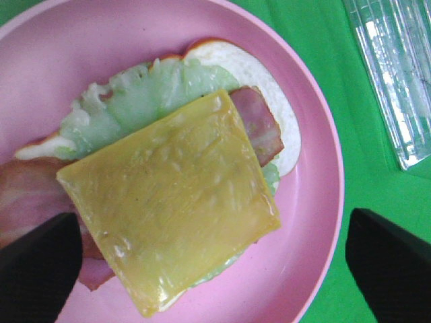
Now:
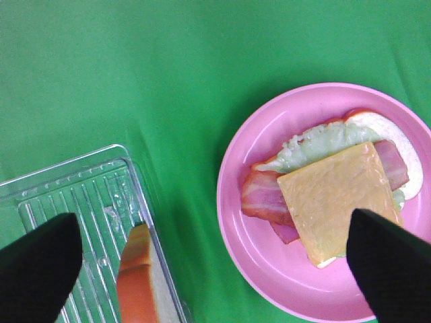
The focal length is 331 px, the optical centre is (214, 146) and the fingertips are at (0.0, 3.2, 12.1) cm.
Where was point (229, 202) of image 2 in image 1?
out of view
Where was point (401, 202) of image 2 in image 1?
[275, 181]
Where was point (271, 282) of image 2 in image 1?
out of view
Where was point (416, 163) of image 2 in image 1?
[291, 121]
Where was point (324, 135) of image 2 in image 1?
[148, 82]
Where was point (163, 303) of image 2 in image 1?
out of view
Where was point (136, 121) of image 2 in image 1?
out of view
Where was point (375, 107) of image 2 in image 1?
[230, 34]
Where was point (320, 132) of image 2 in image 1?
[141, 76]
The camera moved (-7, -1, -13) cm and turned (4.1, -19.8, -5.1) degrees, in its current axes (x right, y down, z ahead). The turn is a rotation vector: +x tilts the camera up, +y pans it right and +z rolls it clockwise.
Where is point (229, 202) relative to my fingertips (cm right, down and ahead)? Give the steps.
Match in image 1: out of view, so can't triangulate
Depth ≈ 30.1 cm
Right of the camera = (x - centre x) × depth / focal length = (229 - 214) × 30.1 / 331 = 1.4 cm
Down from the camera = (y - centre y) × depth / focal length = (202 - 146) × 30.1 / 331 = 5.1 cm
From the fingertips = (right, down, depth) - fingertips = (1.4, 5.1, 30.1) - (0.0, 3.2, 12.1) = (1.4, 1.9, 18.0) cm
Between the fingers? no
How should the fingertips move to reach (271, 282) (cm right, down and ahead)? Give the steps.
Match in image 1: out of view, so can't triangulate
Depth ≈ 29.9 cm
Right of the camera = (x - centre x) × depth / focal length = (271 - 214) × 29.9 / 331 = 5.1 cm
Down from the camera = (y - centre y) × depth / focal length = (282 - 146) × 29.9 / 331 = 12.3 cm
From the fingertips = (right, down, depth) - fingertips = (5.1, 12.3, 29.9) - (0.0, 3.2, 12.1) = (5.1, 9.1, 17.8) cm
Between the fingers? no
